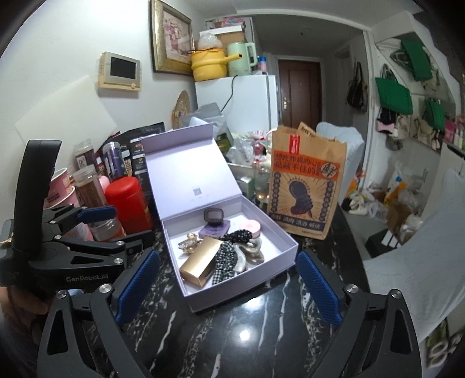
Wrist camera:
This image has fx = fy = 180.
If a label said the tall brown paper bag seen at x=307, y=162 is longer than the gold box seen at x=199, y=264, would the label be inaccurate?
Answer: No
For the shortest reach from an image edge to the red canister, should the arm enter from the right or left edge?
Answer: Left
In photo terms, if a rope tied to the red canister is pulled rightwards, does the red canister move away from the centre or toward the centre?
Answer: Toward the centre
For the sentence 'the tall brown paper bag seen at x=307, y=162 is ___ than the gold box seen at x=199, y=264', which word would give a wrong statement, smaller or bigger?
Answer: Smaller
